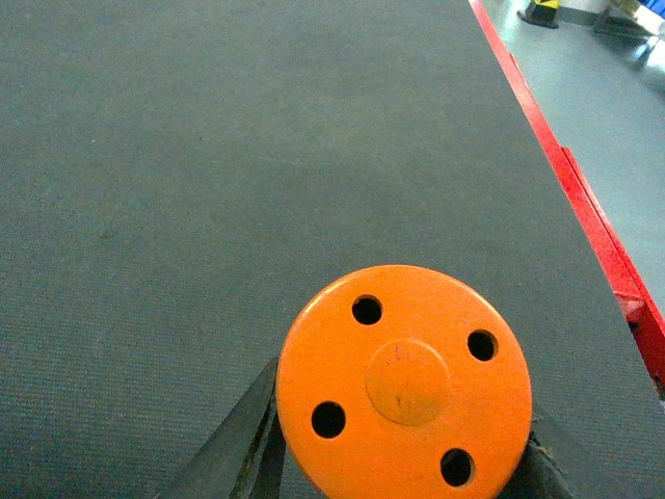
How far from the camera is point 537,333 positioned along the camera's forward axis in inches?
11.44

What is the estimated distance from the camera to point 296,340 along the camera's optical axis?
0.241 feet

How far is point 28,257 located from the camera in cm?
26.5

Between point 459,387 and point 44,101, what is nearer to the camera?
point 459,387

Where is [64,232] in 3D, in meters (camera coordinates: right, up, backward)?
(-0.185, 0.019, -0.282)

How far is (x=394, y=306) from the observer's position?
0.245 ft

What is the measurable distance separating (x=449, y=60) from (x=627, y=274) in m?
0.402

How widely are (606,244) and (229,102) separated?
38.9 cm

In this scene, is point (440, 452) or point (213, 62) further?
point (213, 62)

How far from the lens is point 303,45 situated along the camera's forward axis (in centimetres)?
55.2

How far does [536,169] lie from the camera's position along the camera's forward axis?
0.437 m

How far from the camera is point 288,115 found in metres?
0.427

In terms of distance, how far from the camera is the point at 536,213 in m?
0.383

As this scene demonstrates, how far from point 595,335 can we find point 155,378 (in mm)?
295

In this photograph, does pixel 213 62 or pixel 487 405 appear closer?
pixel 487 405

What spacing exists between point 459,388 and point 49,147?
1.264ft

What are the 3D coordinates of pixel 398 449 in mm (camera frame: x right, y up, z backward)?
(11, -33, -73)

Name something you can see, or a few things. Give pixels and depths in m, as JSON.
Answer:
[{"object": "red strip", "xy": [592, 230], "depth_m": 0.389}, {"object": "orange cap", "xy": [404, 379], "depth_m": 0.071}]
